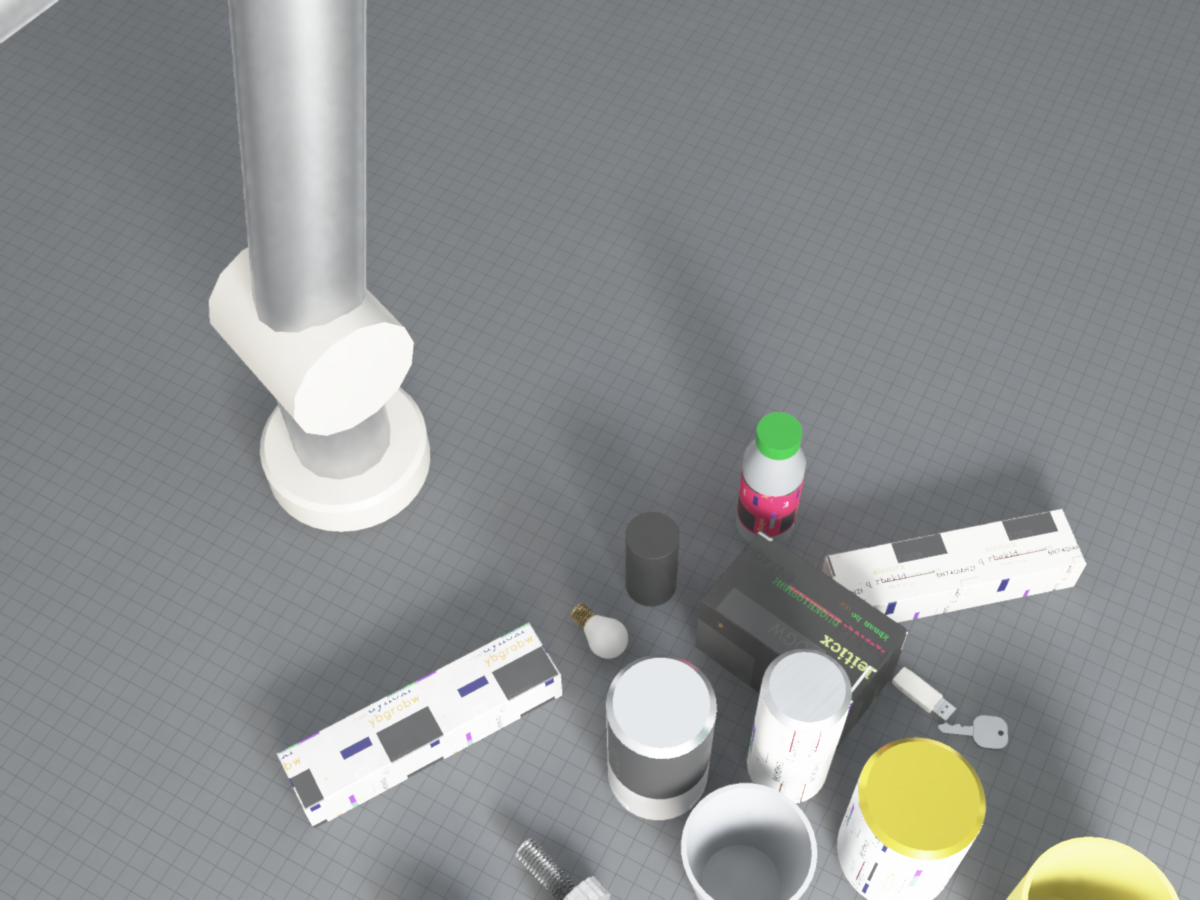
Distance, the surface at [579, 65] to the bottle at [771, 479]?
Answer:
Around 51.8 cm
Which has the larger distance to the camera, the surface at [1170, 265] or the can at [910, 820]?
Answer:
The surface at [1170, 265]
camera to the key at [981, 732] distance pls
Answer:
Around 100.1 cm
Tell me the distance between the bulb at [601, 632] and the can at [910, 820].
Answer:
Around 25.4 cm
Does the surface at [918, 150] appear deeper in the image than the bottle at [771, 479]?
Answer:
Yes
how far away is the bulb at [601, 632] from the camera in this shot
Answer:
Around 101.8 cm
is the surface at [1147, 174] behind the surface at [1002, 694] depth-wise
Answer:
Yes
